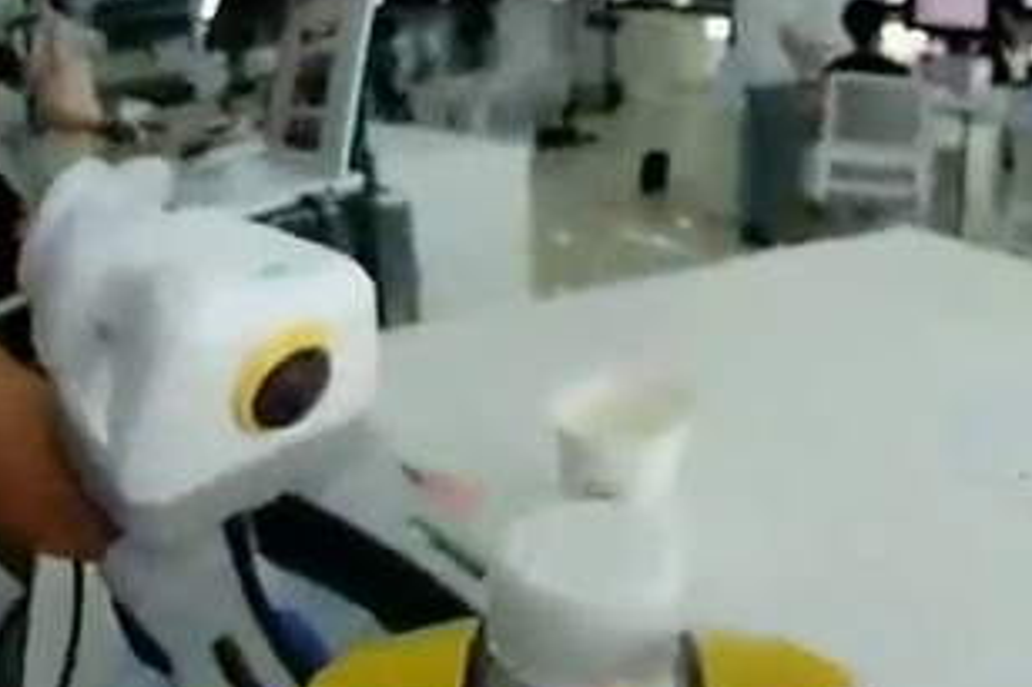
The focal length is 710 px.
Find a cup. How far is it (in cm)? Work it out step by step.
Pixel: (634, 467)
Edge pixels: (554, 428), (680, 447)
Size in pixels = sqrt((680 - 554)^2 + (447 - 428)^2) = 127 px
True size ≈ 6.2 cm
Distance from the camera = focal length * true size / size in pixels = 710 * 6.2 / 127 = 34.7 cm
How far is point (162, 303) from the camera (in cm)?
12.2
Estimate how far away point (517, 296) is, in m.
2.25
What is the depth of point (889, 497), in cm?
40.3
